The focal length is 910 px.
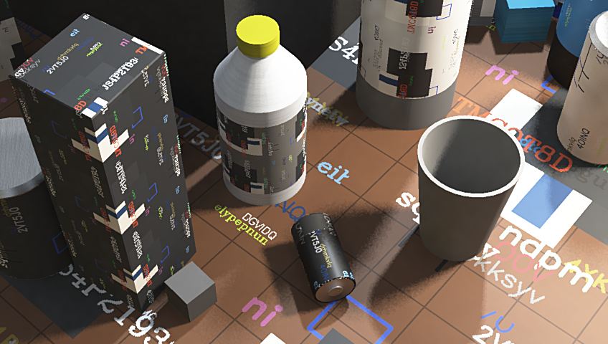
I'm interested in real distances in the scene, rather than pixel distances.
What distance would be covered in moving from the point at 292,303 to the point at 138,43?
0.787 ft

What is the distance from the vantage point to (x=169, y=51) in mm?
758

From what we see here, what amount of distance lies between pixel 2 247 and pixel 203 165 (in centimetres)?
18.2

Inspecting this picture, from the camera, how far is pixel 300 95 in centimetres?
66.9

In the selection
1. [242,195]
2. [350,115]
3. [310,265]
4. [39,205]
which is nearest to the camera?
[39,205]

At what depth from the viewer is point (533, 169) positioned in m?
0.769

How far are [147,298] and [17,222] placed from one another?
10.9cm

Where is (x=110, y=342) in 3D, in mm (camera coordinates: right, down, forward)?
(-141, 124, 666)

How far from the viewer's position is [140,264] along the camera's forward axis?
2.108 ft

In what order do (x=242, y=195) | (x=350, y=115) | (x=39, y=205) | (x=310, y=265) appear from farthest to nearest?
1. (x=350, y=115)
2. (x=242, y=195)
3. (x=310, y=265)
4. (x=39, y=205)

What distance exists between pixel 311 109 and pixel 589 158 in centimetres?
24.1

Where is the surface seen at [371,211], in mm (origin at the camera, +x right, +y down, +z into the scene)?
(54, 32, 741)

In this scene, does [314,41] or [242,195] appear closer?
[242,195]

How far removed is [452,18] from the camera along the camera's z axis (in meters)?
0.706

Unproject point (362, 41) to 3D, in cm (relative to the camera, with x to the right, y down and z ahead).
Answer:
(4.8, -10.8, 75.7)

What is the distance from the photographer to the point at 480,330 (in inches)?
26.49

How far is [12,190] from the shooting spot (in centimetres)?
61.6

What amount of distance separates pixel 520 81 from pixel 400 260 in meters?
0.231

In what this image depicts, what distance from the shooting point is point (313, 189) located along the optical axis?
0.755 meters

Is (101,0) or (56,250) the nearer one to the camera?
(56,250)

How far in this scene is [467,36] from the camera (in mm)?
872

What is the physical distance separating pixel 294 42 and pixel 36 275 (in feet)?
0.957
